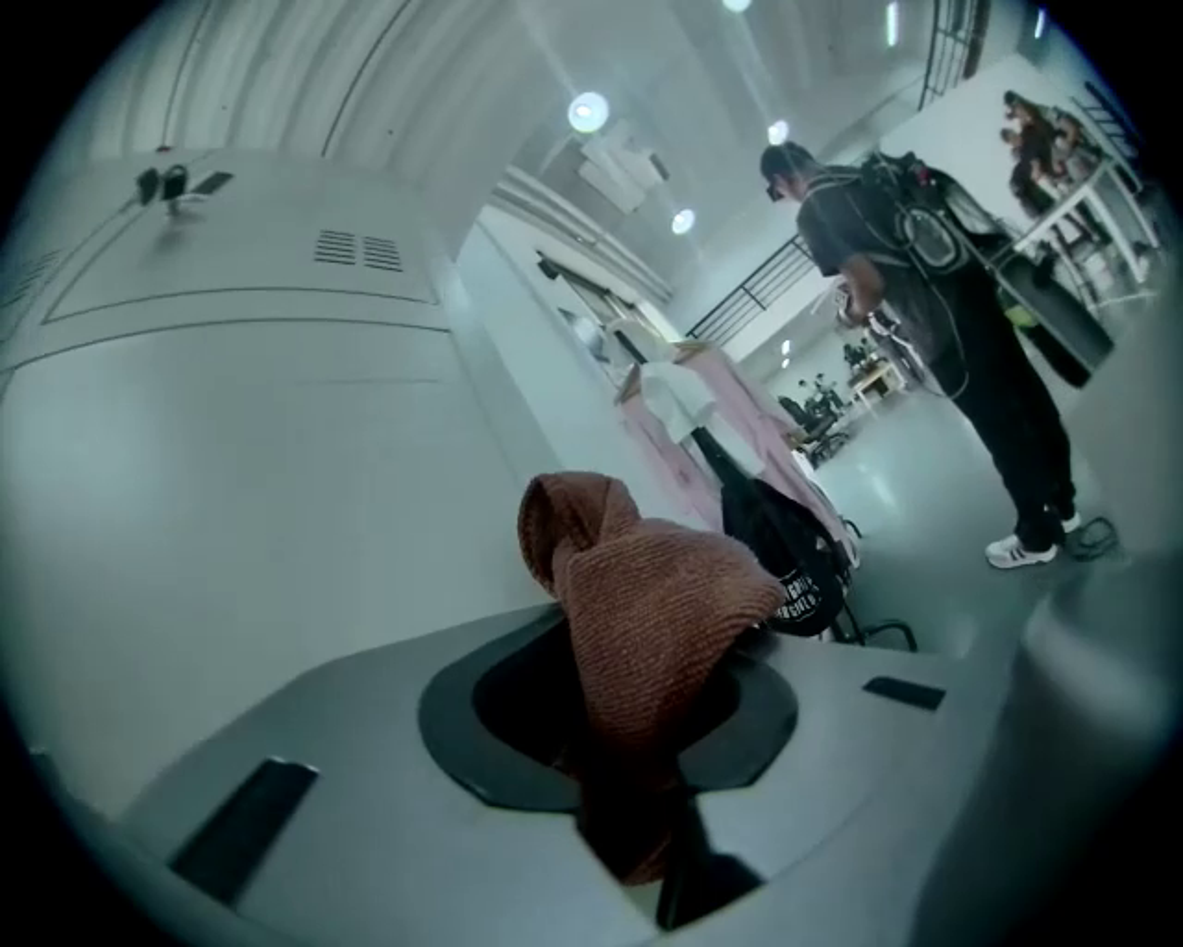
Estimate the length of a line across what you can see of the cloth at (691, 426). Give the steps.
True size ≈ 15.7 cm
Opposite edges: (673, 441), (717, 407)
Size in the image = √((717 − 673)² + (441 − 407)²) = 56 px
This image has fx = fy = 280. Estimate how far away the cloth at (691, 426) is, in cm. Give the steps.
Depth = focal length × true size / size in the image = 280 × 15.7 / 56 = 78.5 cm
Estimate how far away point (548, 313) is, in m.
1.48
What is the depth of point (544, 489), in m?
0.10
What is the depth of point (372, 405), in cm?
9.8
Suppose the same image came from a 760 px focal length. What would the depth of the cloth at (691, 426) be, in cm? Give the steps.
Depth = focal length × true size / size in the image = 760 × 15.7 / 56 = 213.1 cm
